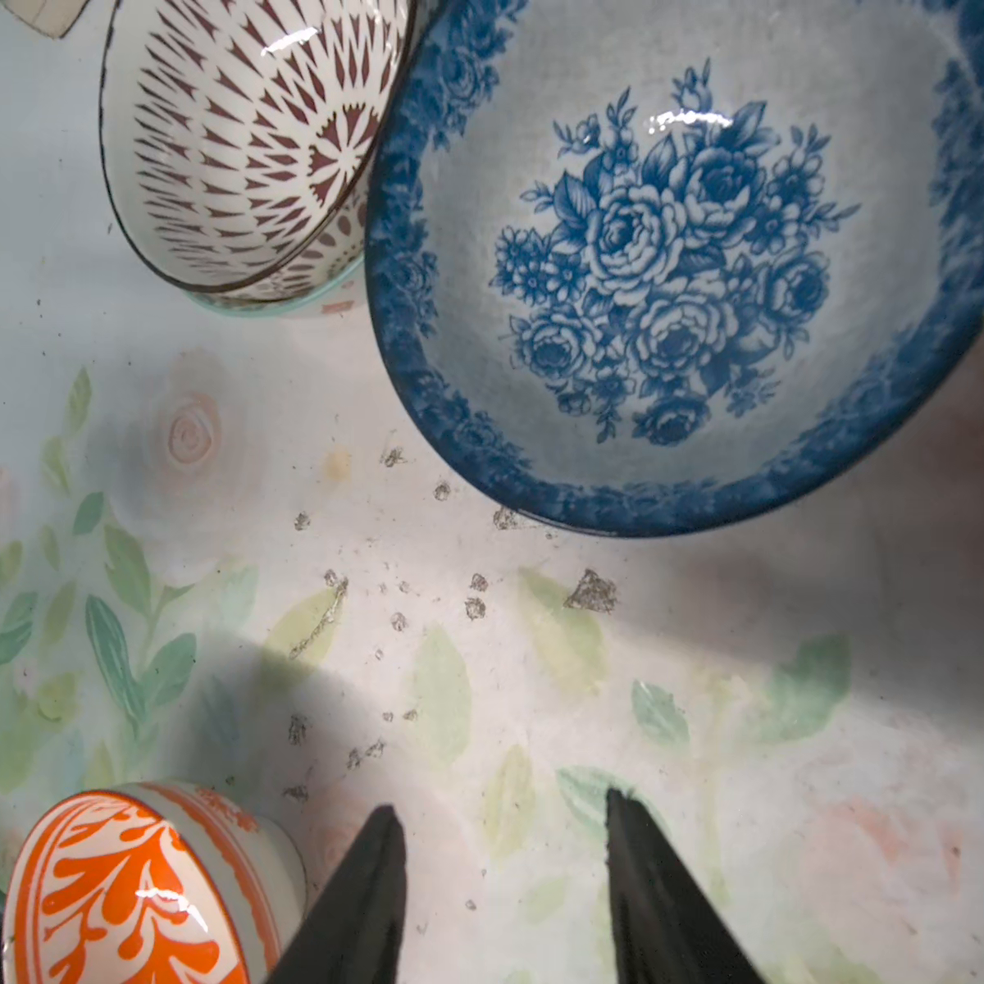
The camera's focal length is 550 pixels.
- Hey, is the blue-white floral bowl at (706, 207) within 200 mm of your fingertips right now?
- yes
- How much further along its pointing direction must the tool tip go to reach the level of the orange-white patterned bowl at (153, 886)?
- about 72 mm
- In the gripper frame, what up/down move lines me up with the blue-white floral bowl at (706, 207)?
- 89 mm up
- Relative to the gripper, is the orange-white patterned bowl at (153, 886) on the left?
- yes
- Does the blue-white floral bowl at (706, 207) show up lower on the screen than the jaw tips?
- no
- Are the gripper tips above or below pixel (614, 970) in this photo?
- above
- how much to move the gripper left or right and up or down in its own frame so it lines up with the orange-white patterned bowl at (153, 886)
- 138 mm left, 139 mm down
